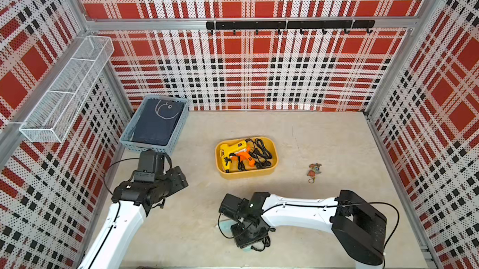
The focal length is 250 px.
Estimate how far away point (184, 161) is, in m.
1.086
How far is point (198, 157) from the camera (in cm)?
108.9
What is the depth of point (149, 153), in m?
0.611
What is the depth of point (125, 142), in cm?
104.9
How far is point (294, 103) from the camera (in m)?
1.282
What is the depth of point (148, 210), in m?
0.563
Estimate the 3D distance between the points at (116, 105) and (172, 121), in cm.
30.2
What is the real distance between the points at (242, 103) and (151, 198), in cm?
80.0
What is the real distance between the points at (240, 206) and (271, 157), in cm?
40.7
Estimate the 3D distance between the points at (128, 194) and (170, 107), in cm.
66.2
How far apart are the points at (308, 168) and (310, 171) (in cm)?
2.9
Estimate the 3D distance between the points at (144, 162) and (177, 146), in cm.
50.4
